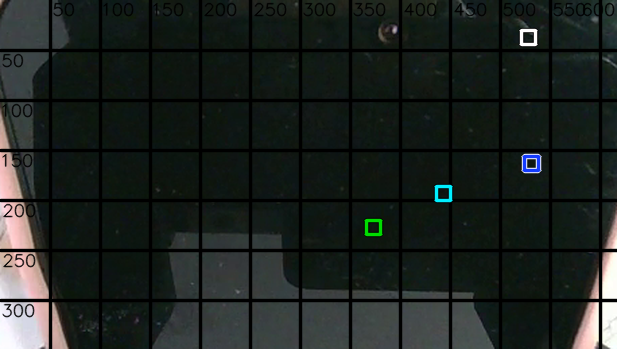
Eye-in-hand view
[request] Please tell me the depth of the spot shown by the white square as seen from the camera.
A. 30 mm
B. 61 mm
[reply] B
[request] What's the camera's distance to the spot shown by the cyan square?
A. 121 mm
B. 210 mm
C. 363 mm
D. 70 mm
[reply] D
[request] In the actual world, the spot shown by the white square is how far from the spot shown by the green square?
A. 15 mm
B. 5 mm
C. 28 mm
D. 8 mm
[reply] C
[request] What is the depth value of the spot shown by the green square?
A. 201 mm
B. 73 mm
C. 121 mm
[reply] B
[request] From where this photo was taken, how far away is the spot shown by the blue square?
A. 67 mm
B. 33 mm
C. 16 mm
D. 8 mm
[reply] A
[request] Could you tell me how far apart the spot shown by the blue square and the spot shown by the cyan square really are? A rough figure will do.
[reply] 11 mm
